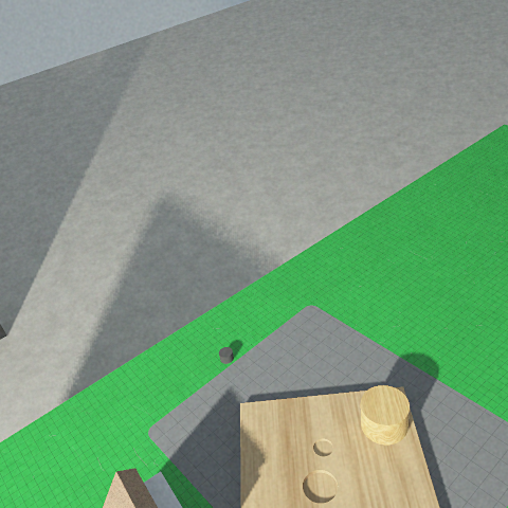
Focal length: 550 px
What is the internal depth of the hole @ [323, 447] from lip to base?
0.4 centimeters
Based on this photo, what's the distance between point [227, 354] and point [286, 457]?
18.0 centimeters
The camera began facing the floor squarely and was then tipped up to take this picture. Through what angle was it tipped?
53°
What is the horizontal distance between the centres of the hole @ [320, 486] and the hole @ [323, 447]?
4.7 centimeters
